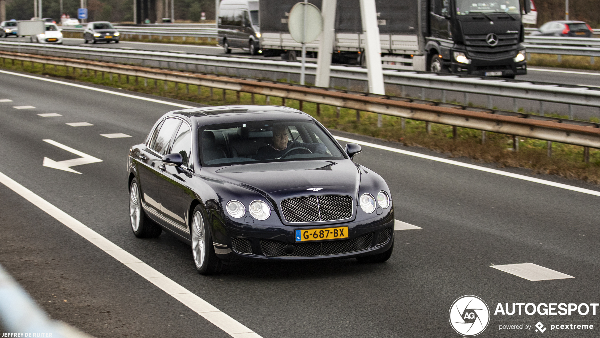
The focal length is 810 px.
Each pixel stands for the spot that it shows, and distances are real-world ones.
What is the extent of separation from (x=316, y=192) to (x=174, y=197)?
1.62 m

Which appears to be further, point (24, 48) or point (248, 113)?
point (24, 48)

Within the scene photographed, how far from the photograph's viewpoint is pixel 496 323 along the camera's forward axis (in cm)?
548

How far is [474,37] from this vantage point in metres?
23.1

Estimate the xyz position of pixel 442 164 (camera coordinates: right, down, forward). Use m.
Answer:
(2.24, -0.07, 12.79)

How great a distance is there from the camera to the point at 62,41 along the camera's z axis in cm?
7094

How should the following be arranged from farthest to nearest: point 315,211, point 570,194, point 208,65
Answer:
point 208,65 > point 570,194 > point 315,211

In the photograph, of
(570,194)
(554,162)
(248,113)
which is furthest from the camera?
(554,162)

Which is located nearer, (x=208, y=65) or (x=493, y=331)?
(x=493, y=331)

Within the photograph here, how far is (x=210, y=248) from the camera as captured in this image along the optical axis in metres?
6.77

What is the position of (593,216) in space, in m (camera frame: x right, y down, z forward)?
(3.28, 0.53, 9.08)

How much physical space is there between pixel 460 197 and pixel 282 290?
4452 mm

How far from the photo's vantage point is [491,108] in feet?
50.4

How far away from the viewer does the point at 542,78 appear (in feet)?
88.6

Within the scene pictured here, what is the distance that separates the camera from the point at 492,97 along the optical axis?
19656 mm

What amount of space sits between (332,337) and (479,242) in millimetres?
3162

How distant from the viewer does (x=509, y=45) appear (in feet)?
77.7

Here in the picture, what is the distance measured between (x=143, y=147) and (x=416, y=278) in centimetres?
372

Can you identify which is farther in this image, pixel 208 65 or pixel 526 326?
pixel 208 65

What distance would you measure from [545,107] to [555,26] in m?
25.2

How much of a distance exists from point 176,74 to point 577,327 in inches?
850

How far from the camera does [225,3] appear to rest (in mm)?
46094

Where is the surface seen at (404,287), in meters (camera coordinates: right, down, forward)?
(0.82, 0.93, 6.43)
